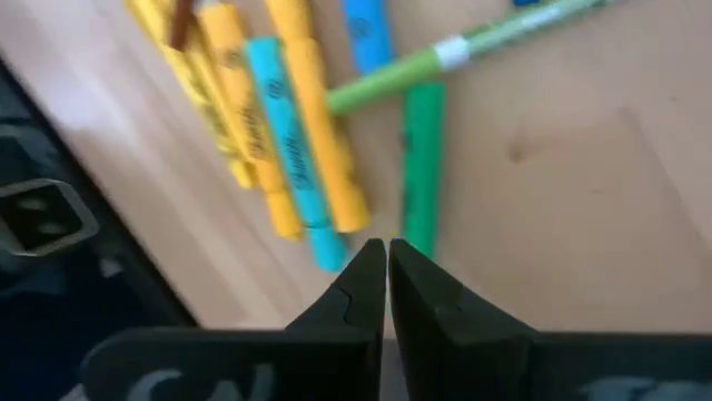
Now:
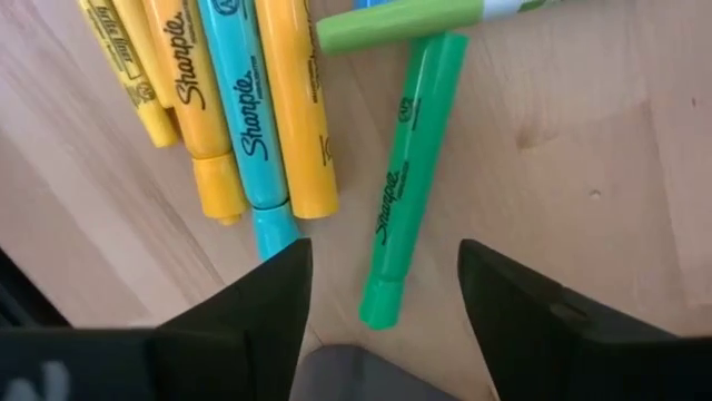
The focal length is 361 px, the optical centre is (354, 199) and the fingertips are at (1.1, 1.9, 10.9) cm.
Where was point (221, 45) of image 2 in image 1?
[275, 118]
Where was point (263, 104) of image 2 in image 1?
[306, 153]
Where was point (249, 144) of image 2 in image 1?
[299, 181]
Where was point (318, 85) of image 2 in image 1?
[341, 134]
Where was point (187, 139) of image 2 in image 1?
[260, 181]
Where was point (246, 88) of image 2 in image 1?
[293, 144]
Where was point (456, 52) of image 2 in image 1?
[432, 97]
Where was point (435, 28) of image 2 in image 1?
[409, 83]
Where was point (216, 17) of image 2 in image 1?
[270, 101]
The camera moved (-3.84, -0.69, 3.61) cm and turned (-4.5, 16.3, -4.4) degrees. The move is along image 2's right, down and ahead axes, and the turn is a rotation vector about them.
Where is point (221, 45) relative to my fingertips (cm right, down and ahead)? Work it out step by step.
Same point in image 1: (275, 118)
Lens distortion: small
Corrected for the turn = (275, 118) rotated by (4.5, -16.3, 4.4) degrees = (162, 66)
Disparity in x = 162 - 221 = -59 px
Pixels from centre = 162 - 354 = -192 px
Depth = (focal length · move right - pixels from centre · move ahead) / disparity = (361 · (-3.84) - (-192) · 3.61) / (-59) = (-1386.24 - (-693.12)) / (-59) = -693.12 / (-59) = 11.7 cm
Right of the camera = (x - centre x) · depth / focal length = (221 - 354) · 11.7 / 361 = -4.3 cm
Down from the camera = (y - centre y) · depth / focal length = (45 - 199) · 11.7 / 361 = -5.0 cm
From the fingertips = (right, down, depth) - fingertips = (-4.3, -5.0, 11.7) - (1.1, 1.9, 10.9) = (-5.4, -6.9, 0.8) cm
Would the fingertips close on that exact spot? no
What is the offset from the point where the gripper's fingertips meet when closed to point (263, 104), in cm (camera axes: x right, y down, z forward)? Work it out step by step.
Same point in image 1: (306, 153)
Lens distortion: small
Corrected for the turn = (306, 153) rotated by (4.5, -16.3, 4.4) degrees = (198, 110)
Disparity in x = 198 - 263 = -65 px
Pixels from centre = 198 - 354 = -156 px
Depth = (focal length · move right - pixels from centre · move ahead) / disparity = (361 · (-3.84) - (-156) · 3.61) / (-65) = (-1386.24 - (-563.16)) / (-65) = -823.08 / (-65) = 12.7 cm
Right of the camera = (x - centre x) · depth / focal length = (263 - 354) · 12.7 / 361 = -3.2 cm
Down from the camera = (y - centre y) · depth / focal length = (104 - 199) · 12.7 / 361 = -3.3 cm
From the fingertips = (right, down, depth) - fingertips = (-3.2, -3.3, 12.7) - (1.1, 1.9, 10.9) = (-4.3, -5.2, 1.8) cm
Would the fingertips close on that exact spot? no
